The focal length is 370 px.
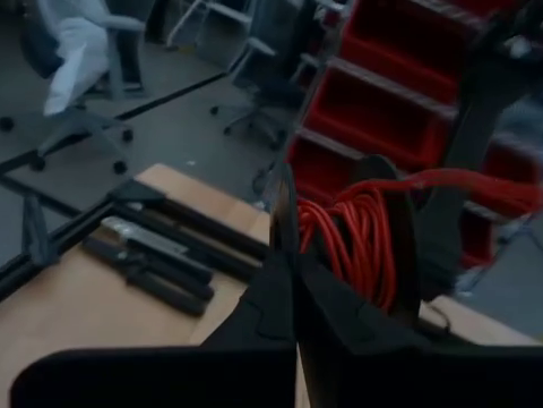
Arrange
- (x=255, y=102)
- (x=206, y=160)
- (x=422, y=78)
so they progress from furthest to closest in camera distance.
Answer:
(x=255, y=102) → (x=206, y=160) → (x=422, y=78)

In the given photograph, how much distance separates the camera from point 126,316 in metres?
0.363

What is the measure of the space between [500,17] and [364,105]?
1.351 m

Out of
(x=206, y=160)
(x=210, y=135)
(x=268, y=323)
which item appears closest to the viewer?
(x=268, y=323)

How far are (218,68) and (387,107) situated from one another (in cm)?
301.9

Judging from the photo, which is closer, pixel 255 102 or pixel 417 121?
pixel 417 121

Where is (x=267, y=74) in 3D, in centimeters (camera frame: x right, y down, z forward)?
(-3.1, -96.9, 274.4)

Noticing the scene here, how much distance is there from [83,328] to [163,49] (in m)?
4.365

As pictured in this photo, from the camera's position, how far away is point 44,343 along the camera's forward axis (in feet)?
1.016

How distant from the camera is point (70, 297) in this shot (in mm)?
356

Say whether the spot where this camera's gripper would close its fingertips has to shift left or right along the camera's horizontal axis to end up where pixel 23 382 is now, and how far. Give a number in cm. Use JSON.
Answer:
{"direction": "left", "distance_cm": 3.2}

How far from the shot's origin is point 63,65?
1.402 metres

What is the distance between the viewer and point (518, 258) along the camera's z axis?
2915mm

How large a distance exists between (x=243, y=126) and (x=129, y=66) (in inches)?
57.26

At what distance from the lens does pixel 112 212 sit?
46.2 centimetres

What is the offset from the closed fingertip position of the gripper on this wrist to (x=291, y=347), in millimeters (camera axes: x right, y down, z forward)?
(-5, -5, -72)

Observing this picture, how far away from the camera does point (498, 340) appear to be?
1.850 ft

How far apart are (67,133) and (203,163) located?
0.766m

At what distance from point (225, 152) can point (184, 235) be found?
2.114 meters

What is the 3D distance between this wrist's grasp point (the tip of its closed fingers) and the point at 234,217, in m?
0.470

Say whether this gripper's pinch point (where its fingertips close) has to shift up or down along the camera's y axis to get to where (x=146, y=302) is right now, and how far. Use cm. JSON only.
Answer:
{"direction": "down", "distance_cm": 8.5}

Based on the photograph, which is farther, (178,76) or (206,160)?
(178,76)

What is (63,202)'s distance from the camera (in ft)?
5.172

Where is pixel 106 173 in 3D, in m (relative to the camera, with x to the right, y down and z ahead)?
(-0.849, -0.154, 1.862)

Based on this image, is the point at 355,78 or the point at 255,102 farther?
the point at 255,102

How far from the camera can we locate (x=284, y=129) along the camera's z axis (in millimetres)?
3015

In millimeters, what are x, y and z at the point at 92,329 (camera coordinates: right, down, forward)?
(-169, 118, 338)
